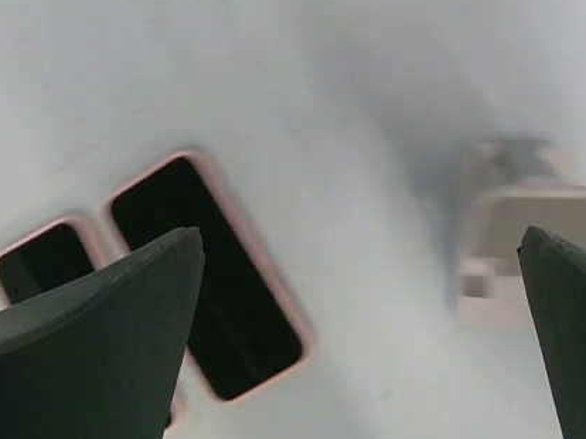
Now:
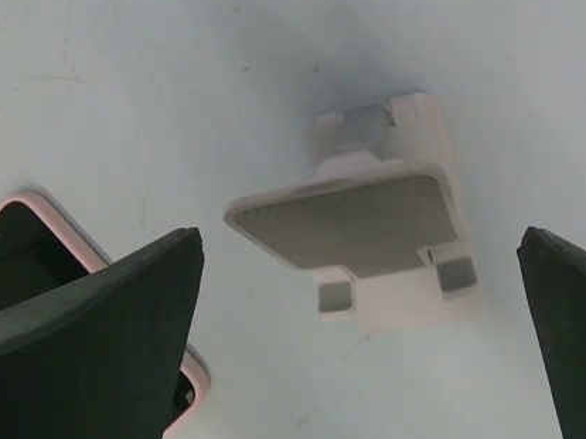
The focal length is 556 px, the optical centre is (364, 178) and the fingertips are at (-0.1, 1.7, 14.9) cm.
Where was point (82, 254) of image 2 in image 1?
[234, 214]
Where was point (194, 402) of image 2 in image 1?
[300, 360]
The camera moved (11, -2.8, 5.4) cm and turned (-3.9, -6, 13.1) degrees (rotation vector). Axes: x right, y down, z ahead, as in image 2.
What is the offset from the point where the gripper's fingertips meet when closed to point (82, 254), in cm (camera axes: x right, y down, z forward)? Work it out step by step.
Same point in image 1: (234, 214)
Lens distortion: small
Corrected for the turn = (234, 214) rotated by (3.9, 6, -13.1) degrees = (301, 197)
Shift in x = 301 − 82 = 219 px
Pixels from centre = 301 − 364 = -63 px
Depth = (focal length × move right − pixels from centre × move ahead) ÷ shift = (556 × 11 − (-63) × 5.4) ÷ 219 = (6116 − (-340.2)) ÷ 219 = 6456.2 ÷ 219 = 29.5 cm
Right of the camera ≈ -15.1 cm
Down from the camera ≈ 4.1 cm
Offset = (right, down, depth) − fingertips = (-15.1, 4.1, 29.5) − (-0.1, 1.7, 14.9) = (-15.0, 2.4, 14.6) cm
Between the fingers? no
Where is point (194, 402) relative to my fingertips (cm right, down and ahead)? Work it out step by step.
Same point in image 1: (300, 360)
Lens distortion: small
Corrected for the turn = (300, 360) rotated by (3.9, 6, -13.1) degrees = (396, 322)
Shift in x = 396 − 194 = 202 px
Pixels from centre = 396 − 364 = 32 px
Depth = (focal length × move right − pixels from centre × move ahead) ÷ shift = (556 × 11 − 32 × 5.4) ÷ 202 = (6116 − 172.8) ÷ 202 = 5943.2 ÷ 202 = 29.4 cm
Right of the camera = (x − centre x) × depth ÷ focal length = (194 − 364) × 29.4 ÷ 556 = -9.0 cm
Down from the camera = (y − centre y) × depth ÷ focal length = (402 − 178) × 29.4 ÷ 556 = 11.8 cm
Offset = (right, down, depth) − fingertips = (-9.0, 11.8, 29.4) − (-0.1, 1.7, 14.9) = (-8.9, 10.1, 14.5) cm
Between the fingers? no
